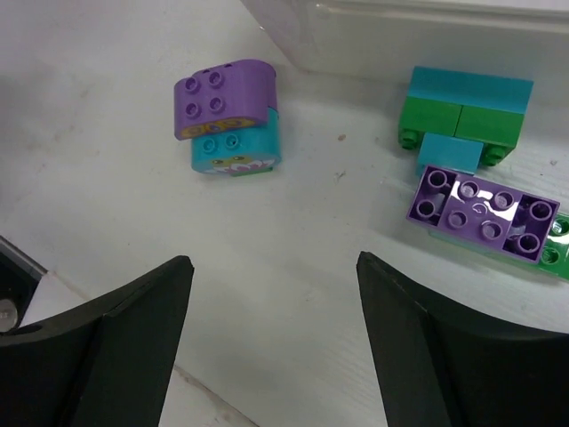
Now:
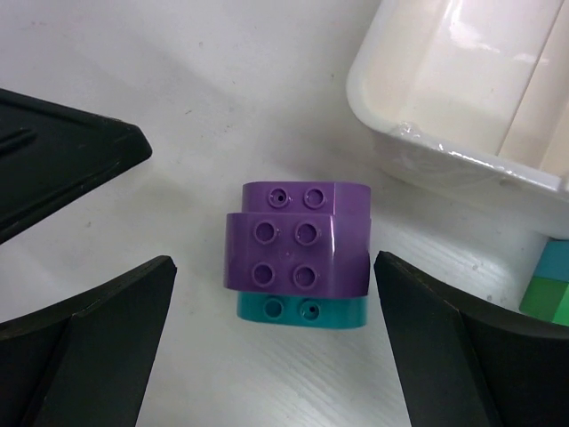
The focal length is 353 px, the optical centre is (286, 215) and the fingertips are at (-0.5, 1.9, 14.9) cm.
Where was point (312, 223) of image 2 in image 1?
[217, 71]
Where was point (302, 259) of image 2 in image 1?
[214, 94]
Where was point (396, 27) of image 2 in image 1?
out of view
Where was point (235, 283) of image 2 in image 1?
[177, 124]
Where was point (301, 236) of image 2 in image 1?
[212, 80]
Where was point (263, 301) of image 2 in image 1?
[202, 142]
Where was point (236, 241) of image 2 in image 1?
[177, 97]
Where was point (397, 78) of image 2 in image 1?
out of view
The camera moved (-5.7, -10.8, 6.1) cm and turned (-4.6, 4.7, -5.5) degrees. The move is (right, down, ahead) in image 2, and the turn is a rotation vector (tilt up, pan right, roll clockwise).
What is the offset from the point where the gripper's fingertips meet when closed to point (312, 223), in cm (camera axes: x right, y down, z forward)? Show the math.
Same point in image 1: (217, 71)
Lens distortion: small
With the camera's turn undone = (217, 71) rotated by (4.6, -4.7, 5.5) degrees = (200, 26)
Shift in y = 26 - 223 = -197 px
Pixels from centre = 26 - 215 = -189 px
Depth = (focal length * move down - pixels from centre * move ahead) / shift = (353 * (-10.8) - (-189) * 6.1) / (-197) = (-3812.4 - (-1152.9)) / (-197) = -2659.5 / (-197) = 13.5 cm
Right of the camera = (x - centre x) * depth / focal length = (312 - 286) * 13.5 / 353 = 1.0 cm
Down from the camera = (y - centre y) * depth / focal length = (223 - 215) * 13.5 / 353 = 0.3 cm
Offset = (right, down, depth) - fingertips = (1.0, 0.3, 13.5) - (-0.5, 1.9, 14.9) = (1.5, -1.6, -1.4) cm
Would closing now pinch that exact spot? no
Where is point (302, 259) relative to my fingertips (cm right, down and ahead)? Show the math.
Same point in image 1: (214, 94)
Lens distortion: small
With the camera's turn undone = (214, 94) rotated by (4.6, -4.7, 5.5) degrees = (194, 50)
Shift in y = 50 - 259 = -209 px
Pixels from centre = 50 - 215 = -165 px
Depth = (focal length * move down - pixels from centre * move ahead) / shift = (353 * (-10.8) - (-165) * 6.1) / (-209) = (-3812.4 - (-1006.5)) / (-209) = -2805.9 / (-209) = 13.4 cm
Right of the camera = (x - centre x) * depth / focal length = (302 - 286) * 13.4 / 353 = 0.6 cm
Down from the camera = (y - centre y) * depth / focal length = (259 - 215) * 13.4 / 353 = 1.7 cm
Offset = (right, down, depth) - fingertips = (0.6, 1.7, 13.4) - (-0.5, 1.9, 14.9) = (1.1, -0.2, -1.5) cm
Would closing now pinch that exact spot? maybe
